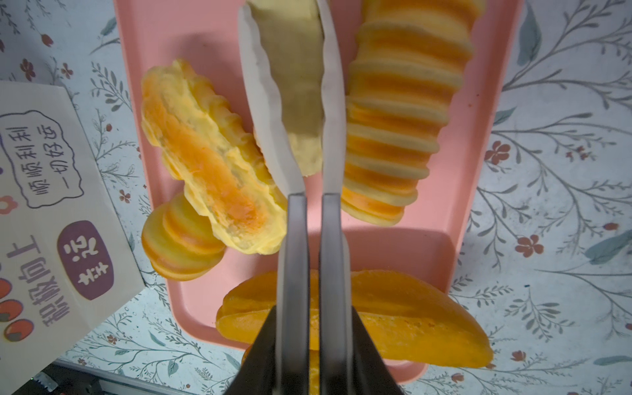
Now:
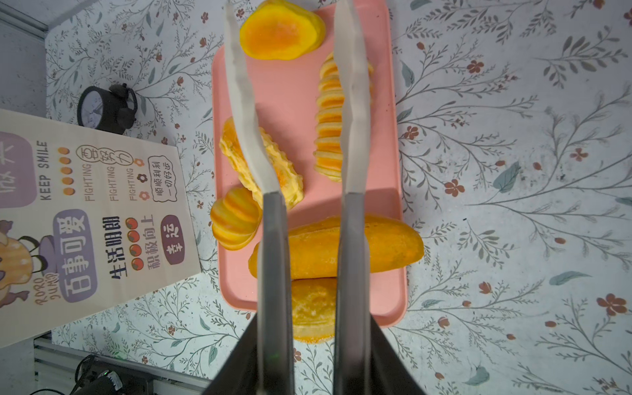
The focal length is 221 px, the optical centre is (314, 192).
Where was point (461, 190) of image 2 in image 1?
[538, 250]
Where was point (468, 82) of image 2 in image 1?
[630, 82]
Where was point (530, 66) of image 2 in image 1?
out of view
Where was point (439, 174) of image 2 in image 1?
[517, 224]
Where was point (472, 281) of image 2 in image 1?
[506, 348]
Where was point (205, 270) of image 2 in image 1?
[150, 284]
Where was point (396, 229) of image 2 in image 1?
[463, 337]
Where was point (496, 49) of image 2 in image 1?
out of view
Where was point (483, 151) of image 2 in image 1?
[594, 205]
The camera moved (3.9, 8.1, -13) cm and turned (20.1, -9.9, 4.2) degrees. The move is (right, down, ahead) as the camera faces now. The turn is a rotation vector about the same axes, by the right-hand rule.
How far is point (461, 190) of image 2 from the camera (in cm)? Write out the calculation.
Match in image 1: (538, 250)
Lens distortion: small
Corrected for the turn = (538, 250) rotated by (-20.1, 9.9, -4.2) degrees = (703, 349)
Shift in x = 703 − 461 = 242 px
Pixels from centre = 703 − 314 = 389 px
Depth = (focal length × move right − pixels from centre × move ahead) / shift = (221 × 3.9 − 389 × (-13)) / 242 = (861.9 − (-5057)) / 242 = 5918.9 / 242 = 24.5 cm
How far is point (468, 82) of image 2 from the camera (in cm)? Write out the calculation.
Match in image 1: (630, 82)
Lens distortion: small, but non-square pixels can throw off triangulation
Depth ≈ 24.5 cm
